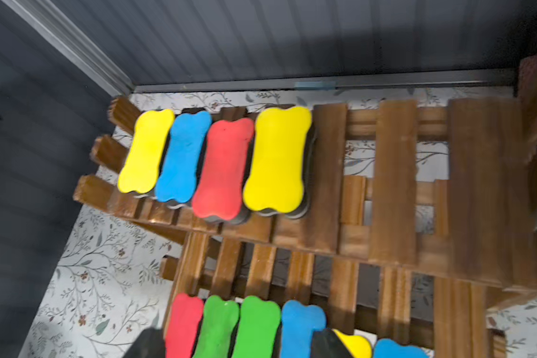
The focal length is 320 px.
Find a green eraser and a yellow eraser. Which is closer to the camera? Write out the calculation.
Green eraser: pixel (259, 324), depth ≈ 29.3 cm
Yellow eraser: pixel (138, 175), depth ≈ 26.0 cm
Compare the depths: 26.0 < 29.3
Closer to the camera: yellow eraser
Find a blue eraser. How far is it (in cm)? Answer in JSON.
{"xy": [303, 319], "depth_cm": 27.9}
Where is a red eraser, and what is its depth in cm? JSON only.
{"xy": [186, 315], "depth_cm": 32.5}
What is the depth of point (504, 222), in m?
0.17
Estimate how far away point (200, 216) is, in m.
0.22
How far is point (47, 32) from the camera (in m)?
0.64
